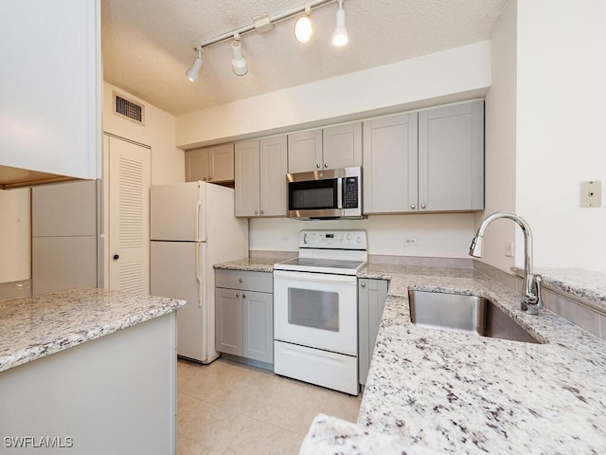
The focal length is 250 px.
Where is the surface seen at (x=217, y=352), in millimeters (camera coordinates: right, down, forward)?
(-832, 1209, 2391)

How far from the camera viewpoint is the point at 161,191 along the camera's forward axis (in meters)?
2.44

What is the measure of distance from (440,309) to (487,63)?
5.52 feet

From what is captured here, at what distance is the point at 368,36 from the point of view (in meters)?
1.68

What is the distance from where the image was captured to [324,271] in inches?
77.1

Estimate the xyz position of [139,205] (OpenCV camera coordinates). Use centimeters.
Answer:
(-161, -22, 242)

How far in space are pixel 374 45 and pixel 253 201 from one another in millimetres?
1653

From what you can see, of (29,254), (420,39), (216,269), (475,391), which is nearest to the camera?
(475,391)

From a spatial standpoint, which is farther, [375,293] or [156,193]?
[156,193]

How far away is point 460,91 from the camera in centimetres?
175

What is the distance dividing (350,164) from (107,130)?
217 centimetres

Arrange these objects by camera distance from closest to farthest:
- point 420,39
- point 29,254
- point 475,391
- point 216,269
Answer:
1. point 475,391
2. point 29,254
3. point 420,39
4. point 216,269

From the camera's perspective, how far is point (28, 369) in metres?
0.69

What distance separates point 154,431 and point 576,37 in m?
2.59

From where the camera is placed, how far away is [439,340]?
0.76 metres

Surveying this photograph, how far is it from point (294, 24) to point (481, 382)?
6.57ft

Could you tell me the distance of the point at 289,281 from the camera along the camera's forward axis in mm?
2088

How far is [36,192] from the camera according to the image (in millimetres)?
1465

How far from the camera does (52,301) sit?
1067 mm

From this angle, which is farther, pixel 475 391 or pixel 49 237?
pixel 49 237

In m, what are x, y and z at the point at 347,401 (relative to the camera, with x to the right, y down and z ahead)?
(0.33, 1.29, 1.83)

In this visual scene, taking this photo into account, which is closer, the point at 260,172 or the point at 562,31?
the point at 562,31

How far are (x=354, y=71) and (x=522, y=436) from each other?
7.60 ft
